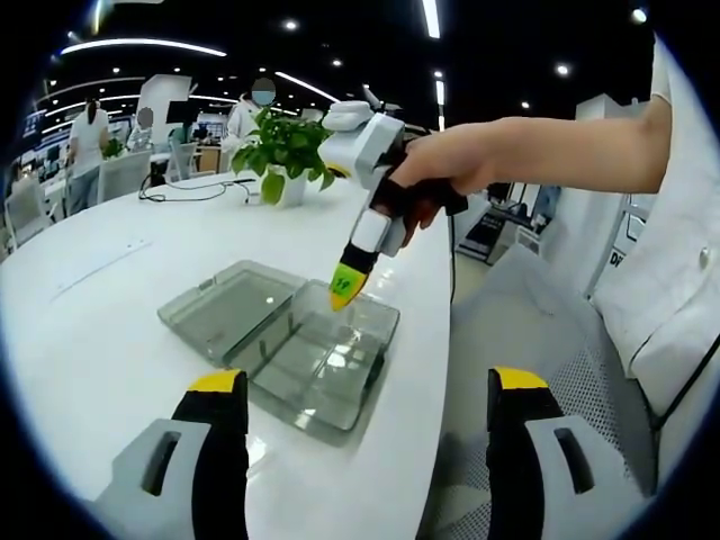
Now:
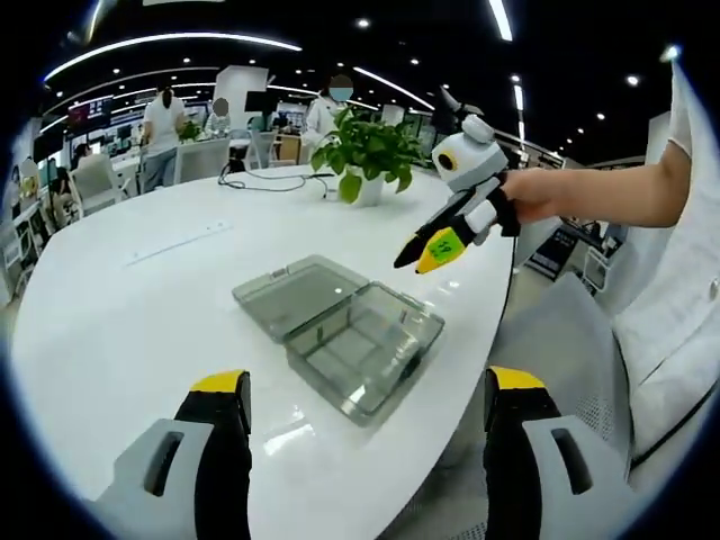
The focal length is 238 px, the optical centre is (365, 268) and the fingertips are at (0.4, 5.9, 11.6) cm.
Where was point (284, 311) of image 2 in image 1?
[218, 327]
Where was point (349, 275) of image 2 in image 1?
[283, 277]
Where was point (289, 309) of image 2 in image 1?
[224, 325]
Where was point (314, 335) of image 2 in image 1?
[257, 351]
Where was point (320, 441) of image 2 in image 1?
[296, 472]
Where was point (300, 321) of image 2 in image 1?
[239, 336]
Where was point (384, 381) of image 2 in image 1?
[347, 389]
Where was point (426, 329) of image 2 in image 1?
[381, 323]
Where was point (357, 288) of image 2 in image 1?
[294, 290]
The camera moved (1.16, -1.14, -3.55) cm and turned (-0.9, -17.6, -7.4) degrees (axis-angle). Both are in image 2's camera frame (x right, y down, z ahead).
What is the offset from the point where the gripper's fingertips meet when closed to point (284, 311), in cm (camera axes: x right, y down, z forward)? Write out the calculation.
Match in image 1: (218, 327)
Lens distortion: too large to triangulate
Depth by eye: about 28.2 cm
Right of the camera: about -10.1 cm
Down from the camera: about 5.3 cm
From the fingertips = (right, down, depth) - fingertips = (-10.1, 5.3, 28.2) - (0.4, 5.9, 11.6) = (-10.5, -0.6, 16.6) cm
Is that point where the fingertips would close? no
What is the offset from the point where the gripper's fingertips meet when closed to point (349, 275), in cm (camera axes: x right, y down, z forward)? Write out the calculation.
Match in image 1: (283, 277)
Lens distortion: too large to triangulate
Depth by eye: about 36.0 cm
Right of the camera = (x - centre x) * depth / focal length = (349 - 365) * 36.0 / 238 = -2.4 cm
Down from the camera = (y - centre y) * depth / focal length = (275 - 268) * 36.0 / 238 = 1.1 cm
From the fingertips = (right, down, depth) - fingertips = (-2.4, 1.1, 36.0) - (0.4, 5.9, 11.6) = (-2.8, -4.8, 24.4) cm
Is that point where the fingertips would close? no
